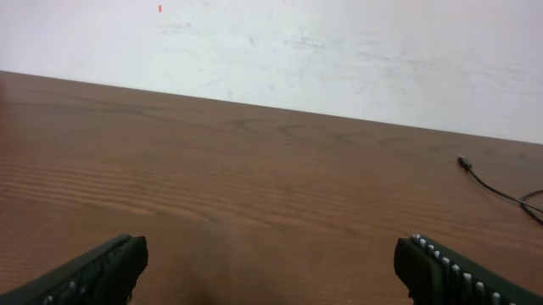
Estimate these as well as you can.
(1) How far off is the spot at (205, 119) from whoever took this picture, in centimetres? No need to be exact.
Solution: 52 cm
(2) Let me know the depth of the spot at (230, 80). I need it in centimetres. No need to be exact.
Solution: 57 cm
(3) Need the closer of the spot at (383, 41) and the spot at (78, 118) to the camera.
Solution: The spot at (78, 118)
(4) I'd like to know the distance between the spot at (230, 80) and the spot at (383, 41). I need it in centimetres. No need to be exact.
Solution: 31 cm
